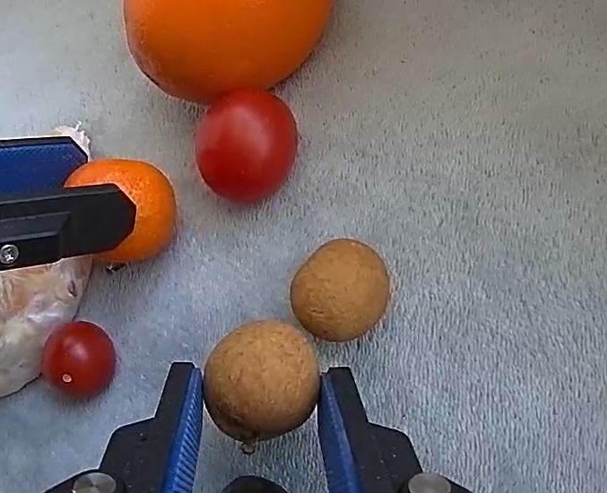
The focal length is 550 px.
Q1. How far from the camera would you say the point at x=381, y=42 is (cm)? Roughly is fine. Format: JSON
A1. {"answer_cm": 17}

Q2. How far are the point at x=381, y=42 and the point at x=293, y=291 from each other (cm)? Roughly is fine. Format: JSON
A2. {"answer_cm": 9}

Q3. Let me know the depth of the point at x=41, y=452. (Unit: cm) Roughly is fine. Format: JSON
A3. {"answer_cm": 16}

Q4. Would you say the point at x=308, y=471 sits under 20 centimetres away from the camera? Format: JSON
A4. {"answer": true}

Q5. distance from camera to the point at x=304, y=33 (cm)? Roughly is fine. Format: JSON
A5. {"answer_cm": 16}

Q6. Range to the point at x=189, y=3 (cm)? Roughly is fine. Format: JSON
A6. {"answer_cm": 14}

Q7. Is the point at x=293, y=291 or the point at x=273, y=262 the nearer one? Format: JSON
A7. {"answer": "point at x=293, y=291"}

